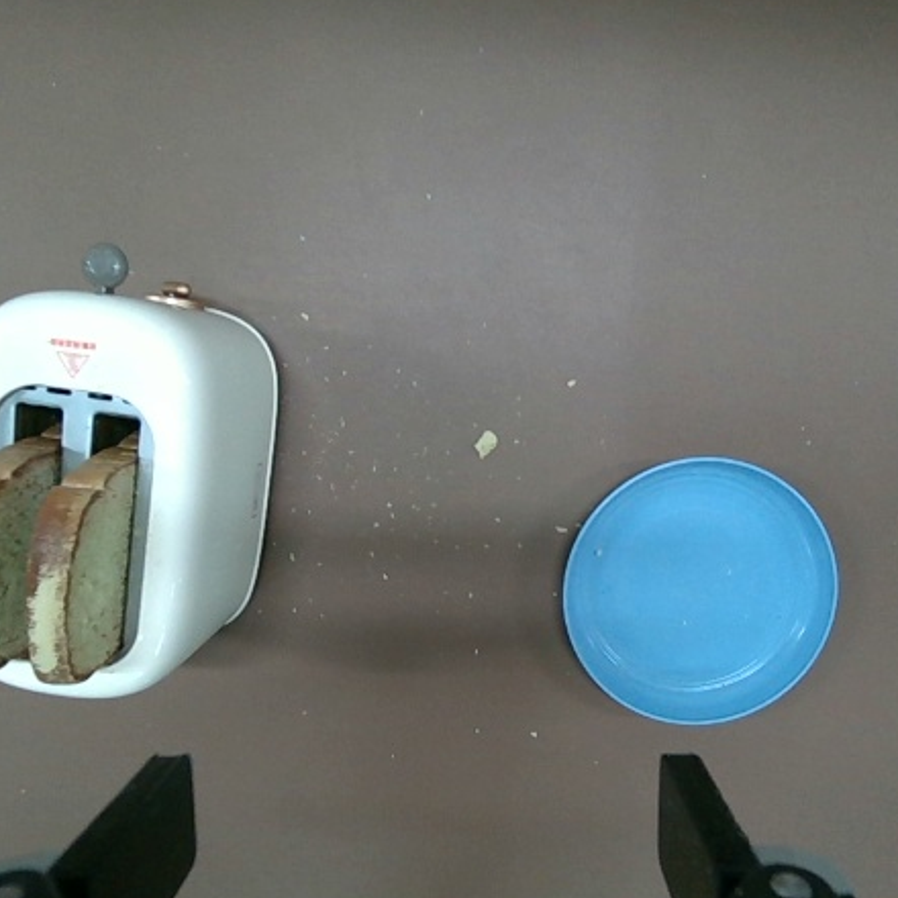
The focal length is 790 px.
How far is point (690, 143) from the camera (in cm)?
55.1
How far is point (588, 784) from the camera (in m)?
0.612
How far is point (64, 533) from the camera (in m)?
0.351
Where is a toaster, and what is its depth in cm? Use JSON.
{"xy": [170, 370], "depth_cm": 41.3}
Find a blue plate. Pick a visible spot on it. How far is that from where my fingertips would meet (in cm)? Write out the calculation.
Where the fingertips would meet: pixel (428, 771), depth ≈ 16.4 cm
Blue plate: pixel (701, 586), depth ≈ 58.7 cm
Ahead = object depth − fingertip depth = 58.7 − 16.4 = 42.3 cm
Right of the fingertips ≈ 17.6 cm
Down from the fingertips ≈ 2.3 cm
Total distance = √(ahead² + right² + down²) = √(42.3² + 17.6² + 2.3²) = 45.9 cm
